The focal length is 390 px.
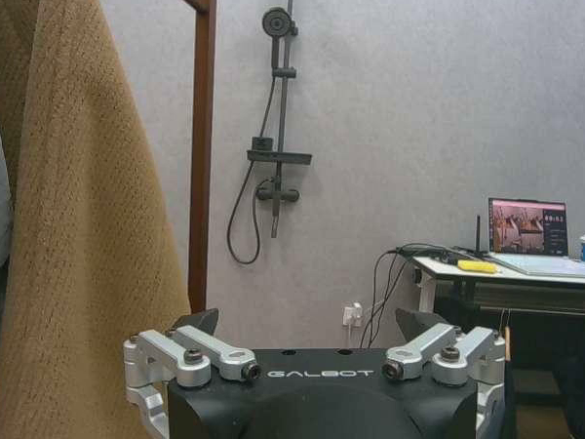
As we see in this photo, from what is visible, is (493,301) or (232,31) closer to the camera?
(493,301)

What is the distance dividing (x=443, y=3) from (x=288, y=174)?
1016 mm

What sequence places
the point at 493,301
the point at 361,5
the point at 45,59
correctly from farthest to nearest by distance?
the point at 361,5 → the point at 493,301 → the point at 45,59

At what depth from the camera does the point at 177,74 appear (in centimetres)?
174.1

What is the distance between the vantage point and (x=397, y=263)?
5.915 ft

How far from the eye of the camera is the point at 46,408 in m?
0.260

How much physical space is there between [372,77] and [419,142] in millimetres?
364

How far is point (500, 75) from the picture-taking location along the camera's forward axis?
174.2 centimetres

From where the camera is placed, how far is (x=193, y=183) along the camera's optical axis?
3.180ft

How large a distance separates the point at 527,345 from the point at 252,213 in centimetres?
122.2

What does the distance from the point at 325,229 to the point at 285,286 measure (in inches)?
13.01

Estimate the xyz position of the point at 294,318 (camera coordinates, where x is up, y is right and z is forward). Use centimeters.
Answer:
(-47.8, 1.2, 184.6)

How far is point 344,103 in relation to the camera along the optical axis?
1.754 meters

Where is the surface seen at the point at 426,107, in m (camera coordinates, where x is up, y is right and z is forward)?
(0.507, 0.608, 1.755)

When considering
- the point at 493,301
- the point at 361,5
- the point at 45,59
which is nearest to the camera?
the point at 45,59

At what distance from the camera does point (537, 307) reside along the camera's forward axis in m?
1.334

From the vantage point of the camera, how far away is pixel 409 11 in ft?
5.626

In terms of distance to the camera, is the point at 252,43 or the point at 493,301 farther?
the point at 252,43

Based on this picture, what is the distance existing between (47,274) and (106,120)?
4.94 inches

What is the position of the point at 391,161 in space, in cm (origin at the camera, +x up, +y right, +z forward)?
(26.7, 45.5, 177.8)

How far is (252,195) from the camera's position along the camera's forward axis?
5.846 ft

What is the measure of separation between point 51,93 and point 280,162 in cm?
144.4
